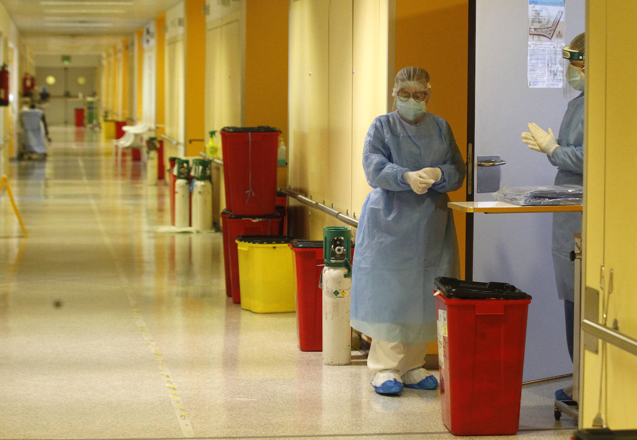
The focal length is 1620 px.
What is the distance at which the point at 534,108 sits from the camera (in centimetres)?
761

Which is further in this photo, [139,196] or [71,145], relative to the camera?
[71,145]

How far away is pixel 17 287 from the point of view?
12.0 metres

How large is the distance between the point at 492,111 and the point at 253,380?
1737mm

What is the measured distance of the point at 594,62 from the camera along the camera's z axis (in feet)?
14.6

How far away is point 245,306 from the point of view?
35.6 feet

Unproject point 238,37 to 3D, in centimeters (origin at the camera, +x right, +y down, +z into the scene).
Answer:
(-78, -178, 1577)

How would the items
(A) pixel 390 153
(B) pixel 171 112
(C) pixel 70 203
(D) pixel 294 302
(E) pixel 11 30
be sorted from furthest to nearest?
1. (E) pixel 11 30
2. (B) pixel 171 112
3. (C) pixel 70 203
4. (D) pixel 294 302
5. (A) pixel 390 153

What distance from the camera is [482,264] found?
7.75 metres

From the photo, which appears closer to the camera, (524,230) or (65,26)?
(524,230)

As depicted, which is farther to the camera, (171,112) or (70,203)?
(171,112)

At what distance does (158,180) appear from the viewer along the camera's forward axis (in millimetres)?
29969

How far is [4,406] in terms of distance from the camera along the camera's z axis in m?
7.01

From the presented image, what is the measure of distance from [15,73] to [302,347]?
3329 cm

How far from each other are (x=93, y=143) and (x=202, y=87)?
28.2 metres

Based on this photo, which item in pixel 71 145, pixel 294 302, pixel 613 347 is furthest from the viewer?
pixel 71 145

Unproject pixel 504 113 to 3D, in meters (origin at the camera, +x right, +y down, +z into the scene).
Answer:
(0.87, -0.50, 7.59)

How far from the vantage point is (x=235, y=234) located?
11.5 metres

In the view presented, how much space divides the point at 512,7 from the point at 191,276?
613 centimetres

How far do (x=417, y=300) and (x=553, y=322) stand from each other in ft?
3.04

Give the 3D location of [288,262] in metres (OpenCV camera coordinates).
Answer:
(-0.19, 0.27, 10.38)

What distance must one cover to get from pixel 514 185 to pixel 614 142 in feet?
11.1

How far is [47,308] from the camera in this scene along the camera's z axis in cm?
1084
